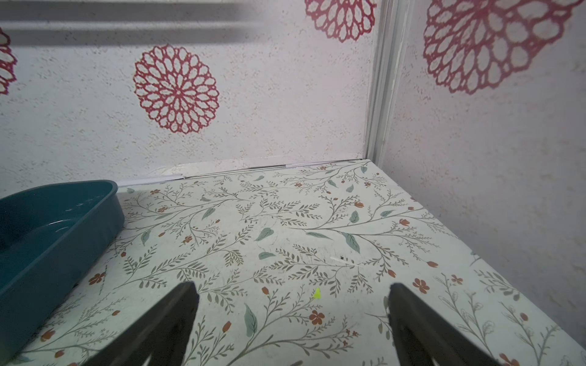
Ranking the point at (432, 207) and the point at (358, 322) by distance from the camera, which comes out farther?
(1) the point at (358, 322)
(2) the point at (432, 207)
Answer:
2
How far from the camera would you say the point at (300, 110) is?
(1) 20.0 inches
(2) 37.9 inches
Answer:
1
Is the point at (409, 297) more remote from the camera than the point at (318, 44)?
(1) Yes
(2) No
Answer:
2
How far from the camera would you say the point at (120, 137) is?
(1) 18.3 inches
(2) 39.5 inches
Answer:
1
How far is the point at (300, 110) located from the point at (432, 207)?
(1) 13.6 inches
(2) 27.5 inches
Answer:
1
